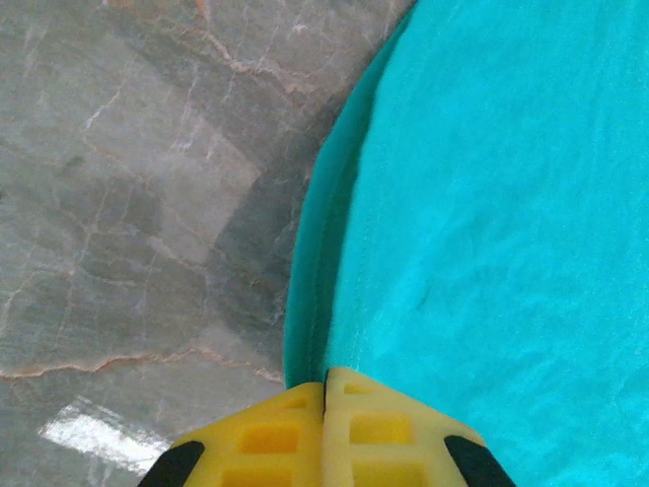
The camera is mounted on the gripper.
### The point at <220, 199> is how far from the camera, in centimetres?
15.2

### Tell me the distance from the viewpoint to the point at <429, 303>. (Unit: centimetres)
19.7

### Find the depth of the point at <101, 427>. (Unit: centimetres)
14.0

